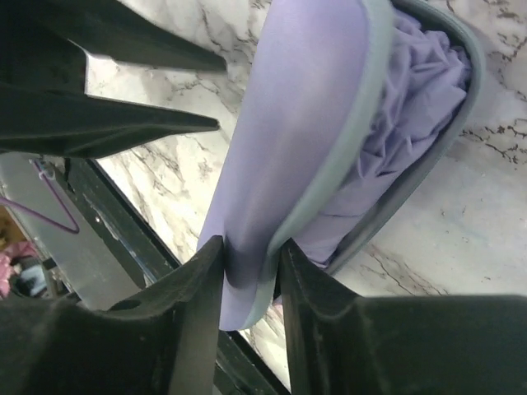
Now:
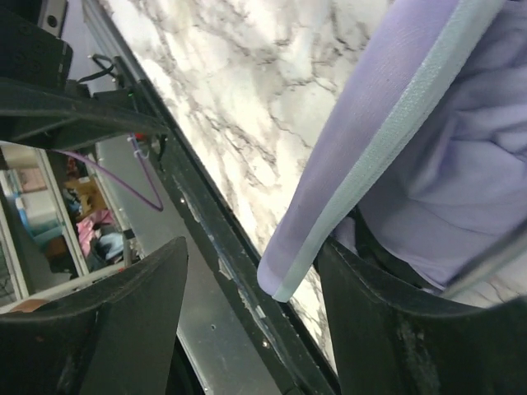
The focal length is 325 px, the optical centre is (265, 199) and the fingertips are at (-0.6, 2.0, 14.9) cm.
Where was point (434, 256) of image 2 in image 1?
[311, 240]
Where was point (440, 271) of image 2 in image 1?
[319, 253]
